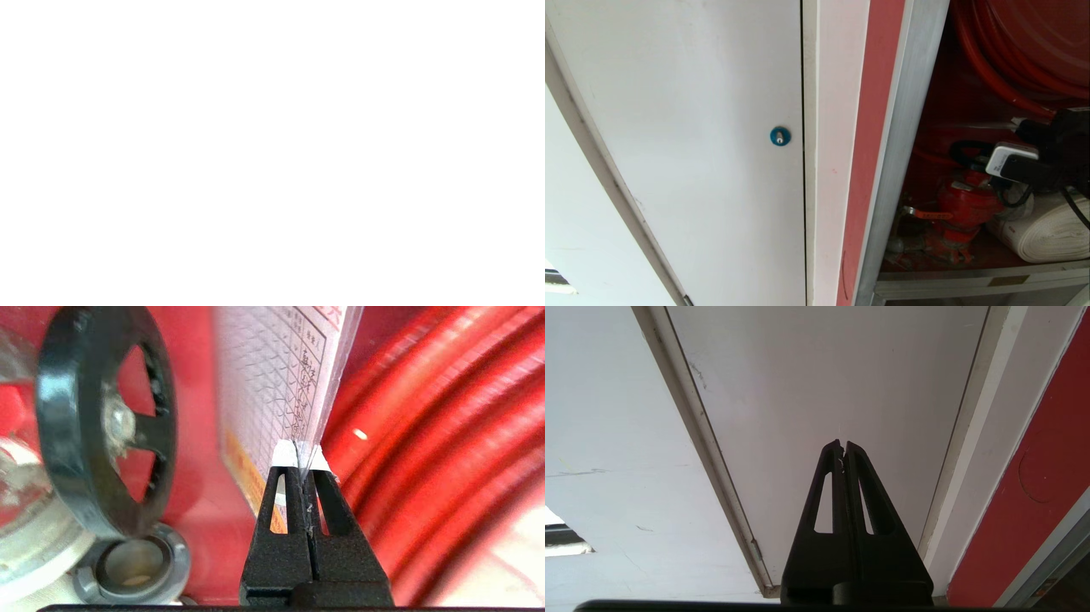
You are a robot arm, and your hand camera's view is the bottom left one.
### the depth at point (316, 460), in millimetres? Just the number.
115

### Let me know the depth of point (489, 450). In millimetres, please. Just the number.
120

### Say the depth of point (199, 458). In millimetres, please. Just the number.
269

